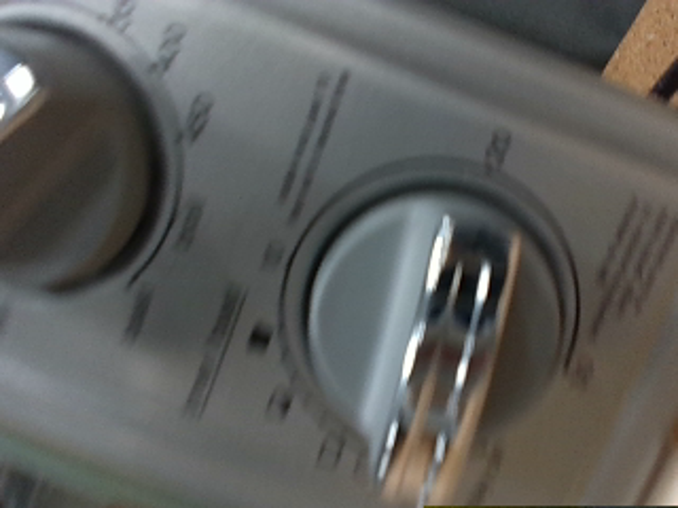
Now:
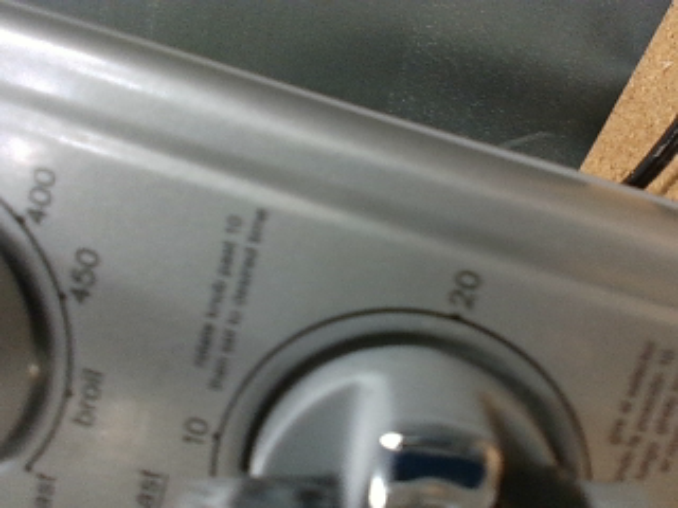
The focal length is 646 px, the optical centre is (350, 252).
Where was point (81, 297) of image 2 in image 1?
[195, 136]
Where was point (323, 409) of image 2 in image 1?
[384, 229]
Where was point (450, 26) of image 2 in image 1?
out of view
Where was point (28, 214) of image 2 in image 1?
[160, 62]
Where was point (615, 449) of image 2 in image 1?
[601, 282]
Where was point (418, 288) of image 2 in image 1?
[462, 143]
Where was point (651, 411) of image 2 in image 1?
[631, 253]
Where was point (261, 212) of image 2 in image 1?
[345, 73]
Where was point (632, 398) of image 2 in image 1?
[617, 241]
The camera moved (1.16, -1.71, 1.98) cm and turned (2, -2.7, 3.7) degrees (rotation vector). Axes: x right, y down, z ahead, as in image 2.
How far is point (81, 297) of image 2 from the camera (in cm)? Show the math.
In image 1: (195, 136)
Lens distortion: small
With the camera's turn undone = (195, 136) rotated by (-2, 2.7, -3.7) degrees = (221, 169)
Disparity in x = 221 − 81 = 140 px
Pixels from centre = 221 − 350 = -129 px
Depth = (focal length × move right − pixels from centre × move ahead) ÷ disparity = (646 × 1.16 − (-129) × 1.98) ÷ 140 = (749.36 − (-255.42)) ÷ 140 = 1004.78 ÷ 140 = 7.2 cm
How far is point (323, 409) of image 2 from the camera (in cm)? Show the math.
In image 1: (384, 229)
Lens distortion: small
With the camera's turn undone = (384, 229) rotated by (-2, 2.7, -3.7) degrees = (414, 248)
Disparity in y = 248 − 409 = -161 px
Pixels from centre = 248 − 252 = -4 px
Depth = (focal length × move down − pixels from centre × move ahead) ÷ disparity = (646 × (-1.71) − (-4) × 1.98) ÷ (-161) = (-1104.66 − (-7.92)) ÷ (-161) = -1096.74 ÷ (-161) = 6.8 cm
